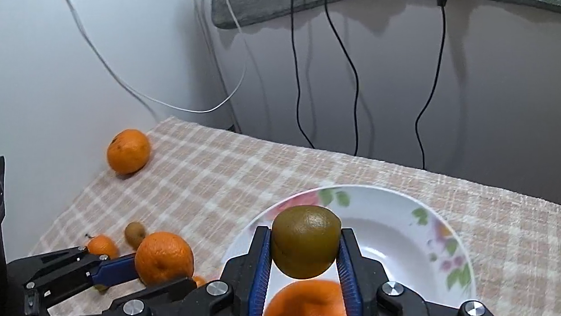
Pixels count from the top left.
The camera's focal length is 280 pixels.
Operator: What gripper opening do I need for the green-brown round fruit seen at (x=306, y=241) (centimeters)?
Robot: 2.8
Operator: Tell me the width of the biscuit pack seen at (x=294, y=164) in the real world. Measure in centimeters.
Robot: can't see any biscuit pack
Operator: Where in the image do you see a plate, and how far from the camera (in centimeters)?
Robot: (x=408, y=237), 19.2 cm
